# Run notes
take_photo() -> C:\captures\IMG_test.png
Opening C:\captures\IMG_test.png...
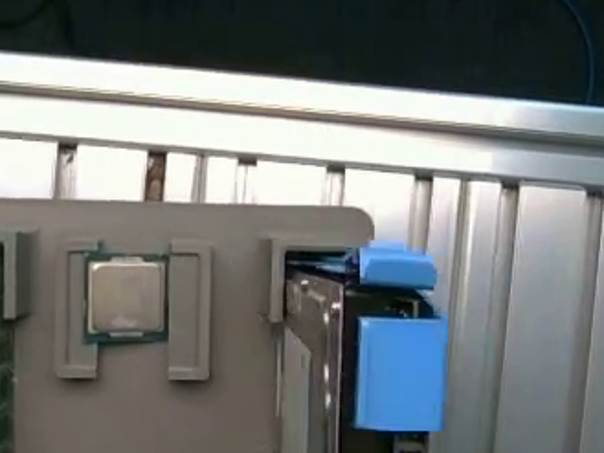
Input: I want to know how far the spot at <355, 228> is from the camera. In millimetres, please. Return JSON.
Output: {"answer_mm": 316}
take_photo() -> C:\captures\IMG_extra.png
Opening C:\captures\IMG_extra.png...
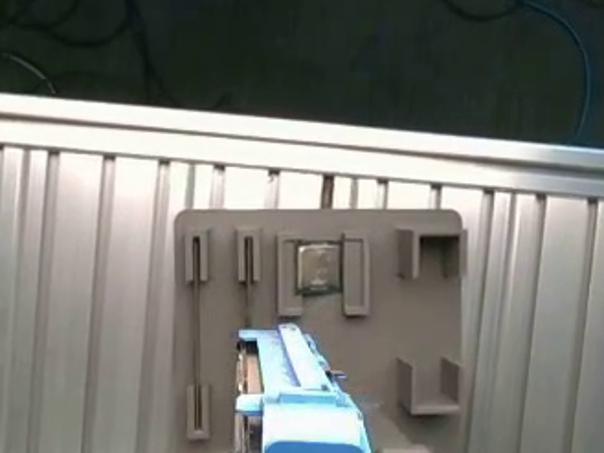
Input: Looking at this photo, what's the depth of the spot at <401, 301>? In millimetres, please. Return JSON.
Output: {"answer_mm": 525}
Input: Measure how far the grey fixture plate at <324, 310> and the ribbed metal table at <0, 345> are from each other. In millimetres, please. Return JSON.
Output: {"answer_mm": 233}
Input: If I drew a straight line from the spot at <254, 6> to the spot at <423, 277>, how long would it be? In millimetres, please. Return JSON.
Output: {"answer_mm": 928}
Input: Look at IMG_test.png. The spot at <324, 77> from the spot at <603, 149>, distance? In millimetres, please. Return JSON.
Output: {"answer_mm": 830}
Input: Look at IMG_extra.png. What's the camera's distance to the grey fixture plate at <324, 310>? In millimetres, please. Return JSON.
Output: {"answer_mm": 520}
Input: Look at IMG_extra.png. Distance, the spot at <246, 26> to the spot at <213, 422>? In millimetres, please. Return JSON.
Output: {"answer_mm": 957}
